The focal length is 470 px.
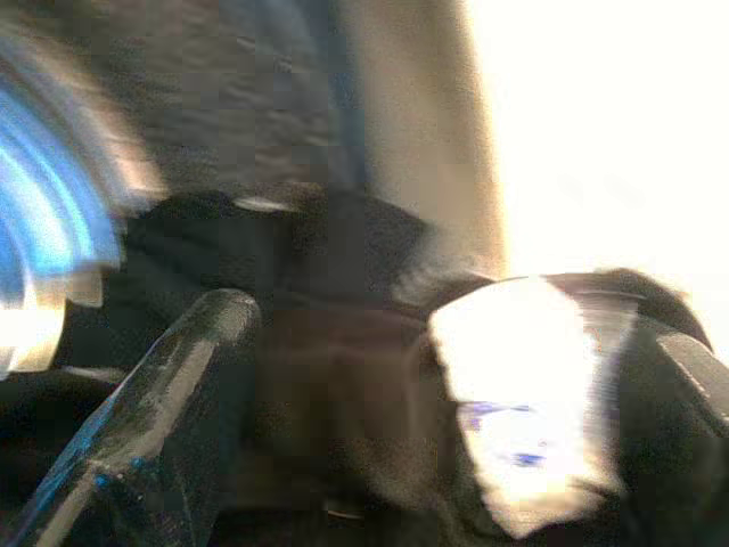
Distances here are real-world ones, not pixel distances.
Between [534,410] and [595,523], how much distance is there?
22mm

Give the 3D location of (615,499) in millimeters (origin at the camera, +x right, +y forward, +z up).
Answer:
(45, 84, -42)

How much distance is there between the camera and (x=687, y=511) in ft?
0.238

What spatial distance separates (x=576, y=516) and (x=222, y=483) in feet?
0.208

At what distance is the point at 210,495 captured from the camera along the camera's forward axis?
0.073m

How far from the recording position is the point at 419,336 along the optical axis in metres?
0.104

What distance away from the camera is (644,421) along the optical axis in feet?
0.264

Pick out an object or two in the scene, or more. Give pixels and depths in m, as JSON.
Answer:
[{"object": "white label", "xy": [524, 399], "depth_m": 0.089}]

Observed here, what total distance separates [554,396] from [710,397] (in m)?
0.025

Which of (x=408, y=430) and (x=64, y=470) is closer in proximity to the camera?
(x=64, y=470)

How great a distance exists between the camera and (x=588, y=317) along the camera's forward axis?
89 millimetres

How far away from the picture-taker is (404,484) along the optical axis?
0.305 feet

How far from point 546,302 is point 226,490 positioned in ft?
0.232

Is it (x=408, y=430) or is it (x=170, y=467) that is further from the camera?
(x=408, y=430)

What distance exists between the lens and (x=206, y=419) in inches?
2.75

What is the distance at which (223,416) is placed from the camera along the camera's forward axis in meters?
0.076

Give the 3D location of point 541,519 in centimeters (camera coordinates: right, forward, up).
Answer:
(3.2, 8.4, -4.6)
